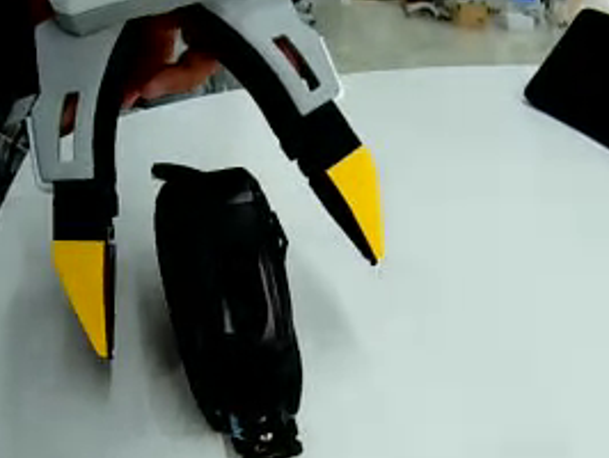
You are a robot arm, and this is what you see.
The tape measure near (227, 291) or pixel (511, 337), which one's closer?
The tape measure near (227, 291)
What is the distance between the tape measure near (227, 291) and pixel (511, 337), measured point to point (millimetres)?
About 139 mm
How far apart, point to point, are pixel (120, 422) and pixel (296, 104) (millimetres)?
About 156 mm
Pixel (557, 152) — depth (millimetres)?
About 382 mm
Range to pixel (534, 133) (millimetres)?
About 414 mm
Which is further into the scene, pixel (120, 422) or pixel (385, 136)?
Pixel (385, 136)
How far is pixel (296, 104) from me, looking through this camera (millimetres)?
About 183 mm
